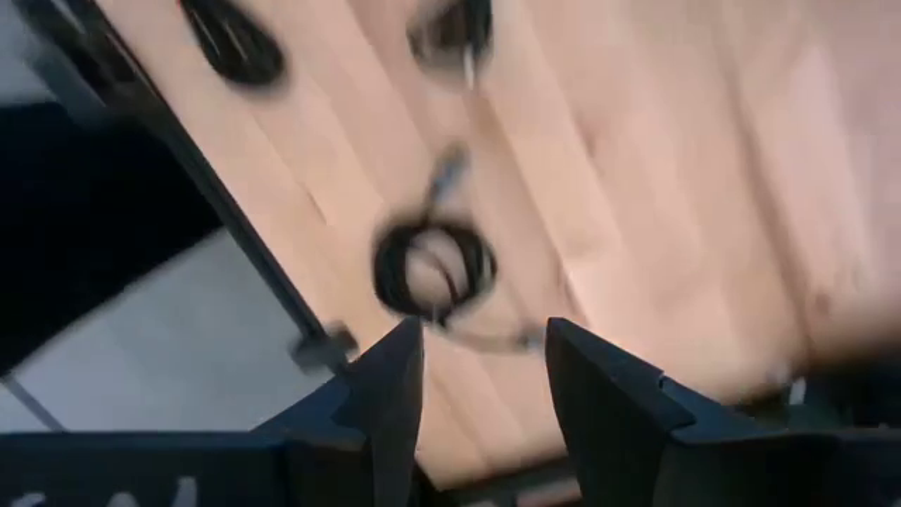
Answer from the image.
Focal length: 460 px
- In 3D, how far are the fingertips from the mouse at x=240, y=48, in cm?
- The fingertips are 27.2 centimetres from the mouse at x=240, y=48.
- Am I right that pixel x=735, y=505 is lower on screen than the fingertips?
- Yes.
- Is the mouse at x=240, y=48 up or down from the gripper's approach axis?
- In gripper coordinates, pointing straight at the mouse at x=240, y=48 requires the gripper to move up.
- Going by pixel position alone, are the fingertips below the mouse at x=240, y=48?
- Yes.
